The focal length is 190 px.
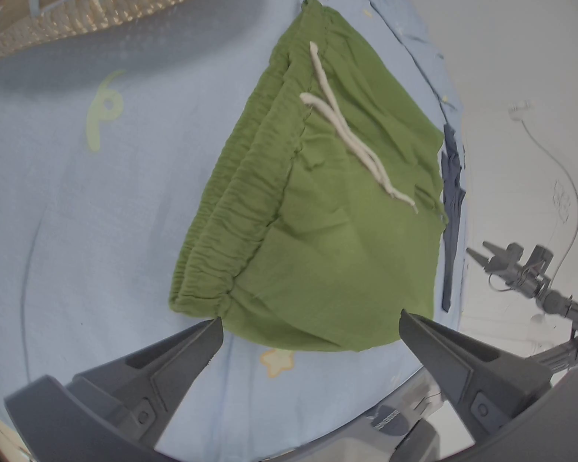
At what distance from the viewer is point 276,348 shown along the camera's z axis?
143 mm

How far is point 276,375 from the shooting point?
14.1 cm

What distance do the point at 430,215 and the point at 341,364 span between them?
1.137 ft

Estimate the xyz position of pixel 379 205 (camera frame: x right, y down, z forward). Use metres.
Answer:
(0.109, -0.030, 0.215)

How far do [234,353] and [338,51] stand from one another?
279 mm

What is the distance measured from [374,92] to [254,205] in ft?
0.687

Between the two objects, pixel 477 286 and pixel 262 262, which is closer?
pixel 262 262

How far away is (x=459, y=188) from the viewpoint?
57.3 cm

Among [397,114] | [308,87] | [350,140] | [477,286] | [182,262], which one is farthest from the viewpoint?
[477,286]

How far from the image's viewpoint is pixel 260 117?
0.352ft

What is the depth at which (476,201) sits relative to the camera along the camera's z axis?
0.740m

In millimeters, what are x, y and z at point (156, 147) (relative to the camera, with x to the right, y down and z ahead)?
(-80, -48, 97)

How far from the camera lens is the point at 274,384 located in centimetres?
14.0

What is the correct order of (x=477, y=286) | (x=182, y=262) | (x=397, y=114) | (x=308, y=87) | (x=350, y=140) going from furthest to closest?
(x=477, y=286) → (x=397, y=114) → (x=350, y=140) → (x=308, y=87) → (x=182, y=262)

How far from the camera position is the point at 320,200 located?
0.121 metres

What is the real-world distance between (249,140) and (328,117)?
0.255 feet

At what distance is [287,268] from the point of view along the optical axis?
11.3cm

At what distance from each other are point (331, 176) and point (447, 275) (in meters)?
0.566

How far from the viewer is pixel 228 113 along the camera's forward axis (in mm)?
121

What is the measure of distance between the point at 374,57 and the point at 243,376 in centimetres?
34.3

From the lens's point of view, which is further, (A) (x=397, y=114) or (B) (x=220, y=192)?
(A) (x=397, y=114)

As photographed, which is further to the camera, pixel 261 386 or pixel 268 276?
pixel 261 386

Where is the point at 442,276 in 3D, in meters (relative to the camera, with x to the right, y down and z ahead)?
(0.440, 0.139, 0.446)
